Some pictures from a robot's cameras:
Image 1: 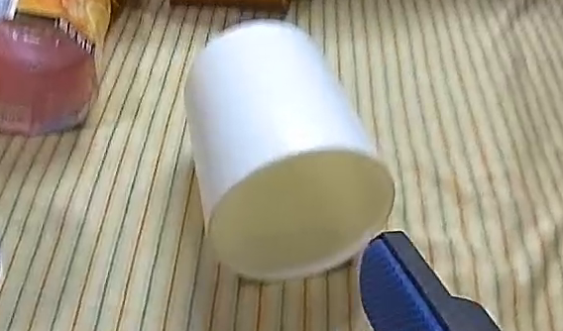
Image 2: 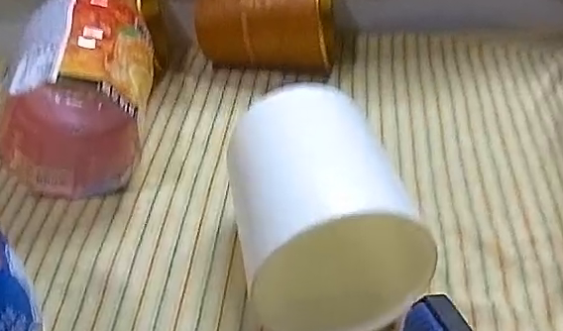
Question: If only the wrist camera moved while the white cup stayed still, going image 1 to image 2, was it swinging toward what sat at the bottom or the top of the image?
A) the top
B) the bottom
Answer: A

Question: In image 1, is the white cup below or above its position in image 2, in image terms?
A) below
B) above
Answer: B

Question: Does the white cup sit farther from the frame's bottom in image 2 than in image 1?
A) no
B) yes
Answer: A

